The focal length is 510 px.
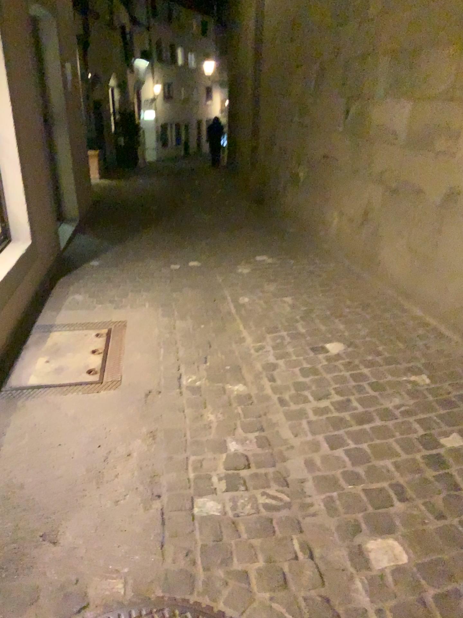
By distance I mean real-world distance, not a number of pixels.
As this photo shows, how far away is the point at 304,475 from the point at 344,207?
10.3 ft

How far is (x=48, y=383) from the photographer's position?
252cm

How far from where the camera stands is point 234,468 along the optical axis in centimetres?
198

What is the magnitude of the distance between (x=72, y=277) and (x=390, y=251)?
246 cm

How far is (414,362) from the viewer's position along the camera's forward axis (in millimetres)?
2684

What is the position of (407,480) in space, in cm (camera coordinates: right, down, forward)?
(66, 66, 189)

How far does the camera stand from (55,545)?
1629 millimetres

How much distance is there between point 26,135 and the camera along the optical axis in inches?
137

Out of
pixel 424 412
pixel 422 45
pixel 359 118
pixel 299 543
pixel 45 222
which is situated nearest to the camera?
pixel 299 543

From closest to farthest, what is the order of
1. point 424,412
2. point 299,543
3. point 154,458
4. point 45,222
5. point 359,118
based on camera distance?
point 299,543 → point 154,458 → point 424,412 → point 45,222 → point 359,118

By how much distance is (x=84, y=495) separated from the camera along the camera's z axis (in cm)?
183

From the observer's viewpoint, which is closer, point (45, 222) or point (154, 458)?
point (154, 458)

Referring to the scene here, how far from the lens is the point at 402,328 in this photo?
10.1 ft

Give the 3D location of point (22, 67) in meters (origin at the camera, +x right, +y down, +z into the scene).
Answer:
(-1.35, -1.52, 3.31)

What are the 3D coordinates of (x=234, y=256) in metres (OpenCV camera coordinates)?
(0.03, -0.42, 4.62)

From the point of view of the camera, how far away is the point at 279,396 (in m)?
2.46

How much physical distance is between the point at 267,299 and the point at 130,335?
42.4 inches

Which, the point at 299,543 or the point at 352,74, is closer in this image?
the point at 299,543

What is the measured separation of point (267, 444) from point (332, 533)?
20.0 inches

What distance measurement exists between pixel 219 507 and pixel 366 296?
2.20 metres

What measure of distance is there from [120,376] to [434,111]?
245 cm

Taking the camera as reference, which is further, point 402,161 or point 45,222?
point 45,222

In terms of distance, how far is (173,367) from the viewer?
2717 mm
